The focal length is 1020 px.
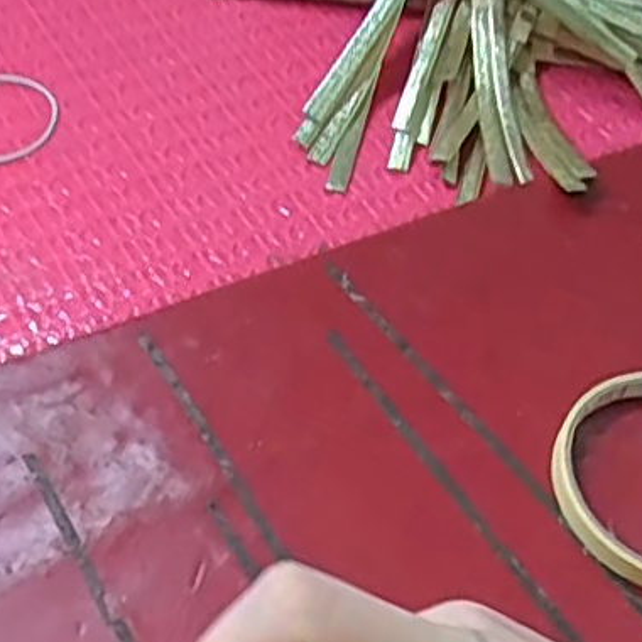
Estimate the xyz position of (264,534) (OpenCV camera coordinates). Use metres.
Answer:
(-0.018, 0.068, 0.324)

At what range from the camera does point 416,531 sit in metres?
0.330

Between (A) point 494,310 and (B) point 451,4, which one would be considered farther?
(B) point 451,4

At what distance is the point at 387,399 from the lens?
36.2 cm

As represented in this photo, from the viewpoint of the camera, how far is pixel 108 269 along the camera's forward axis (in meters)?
0.420

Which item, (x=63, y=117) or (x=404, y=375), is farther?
(x=63, y=117)

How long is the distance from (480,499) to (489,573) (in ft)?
0.092

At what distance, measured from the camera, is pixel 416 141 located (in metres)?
0.485

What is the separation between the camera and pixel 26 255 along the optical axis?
0.421 metres

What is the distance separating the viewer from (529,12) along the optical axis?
519mm

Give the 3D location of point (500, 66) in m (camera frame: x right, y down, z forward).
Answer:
(0.088, -0.123, 0.507)

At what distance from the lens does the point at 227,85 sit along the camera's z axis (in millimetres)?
503

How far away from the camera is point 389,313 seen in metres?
0.390

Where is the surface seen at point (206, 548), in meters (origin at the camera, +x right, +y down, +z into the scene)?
(-0.036, 0.072, 0.319)

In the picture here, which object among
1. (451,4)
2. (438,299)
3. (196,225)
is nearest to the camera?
(438,299)

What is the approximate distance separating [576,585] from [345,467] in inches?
3.33

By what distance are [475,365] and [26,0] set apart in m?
0.316

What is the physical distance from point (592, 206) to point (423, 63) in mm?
123

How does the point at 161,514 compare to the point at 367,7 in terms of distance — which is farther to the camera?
the point at 367,7

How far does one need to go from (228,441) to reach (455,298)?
0.370 ft

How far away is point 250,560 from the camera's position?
0.318m

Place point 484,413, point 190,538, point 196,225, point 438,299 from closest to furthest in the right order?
point 190,538, point 484,413, point 438,299, point 196,225

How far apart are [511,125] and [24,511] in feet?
0.975
